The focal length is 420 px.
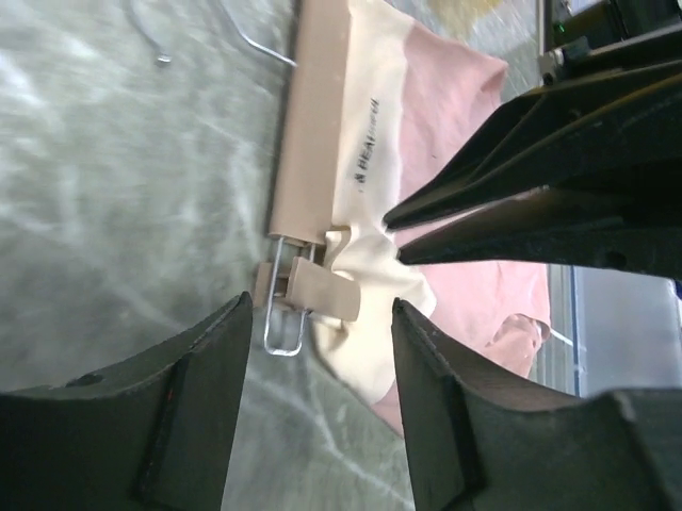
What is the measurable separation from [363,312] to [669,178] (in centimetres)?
14.5

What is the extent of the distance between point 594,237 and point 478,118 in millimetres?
259

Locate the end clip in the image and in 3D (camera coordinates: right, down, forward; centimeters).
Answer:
(325, 291), at (-0.6, 1.5, 19.3)

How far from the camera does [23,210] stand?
0.139 m

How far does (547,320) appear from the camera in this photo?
370mm

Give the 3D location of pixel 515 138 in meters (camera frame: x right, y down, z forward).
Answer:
(0.066, -0.045, 0.156)

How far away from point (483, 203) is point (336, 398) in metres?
0.123

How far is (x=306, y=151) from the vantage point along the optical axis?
0.226 metres

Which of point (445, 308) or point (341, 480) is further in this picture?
point (445, 308)

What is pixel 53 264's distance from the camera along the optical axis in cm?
14.2

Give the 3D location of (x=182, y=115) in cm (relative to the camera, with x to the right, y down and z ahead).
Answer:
(-7.0, -6.3, 18.4)

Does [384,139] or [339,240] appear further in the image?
[384,139]

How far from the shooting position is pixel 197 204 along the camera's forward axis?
0.596 feet

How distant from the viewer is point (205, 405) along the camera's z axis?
9.9cm

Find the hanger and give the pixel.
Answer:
[313,118]

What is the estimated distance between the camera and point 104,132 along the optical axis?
0.161 metres

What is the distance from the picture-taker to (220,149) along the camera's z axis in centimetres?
19.4

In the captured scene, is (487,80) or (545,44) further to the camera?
(545,44)

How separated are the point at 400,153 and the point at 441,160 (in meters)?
0.048
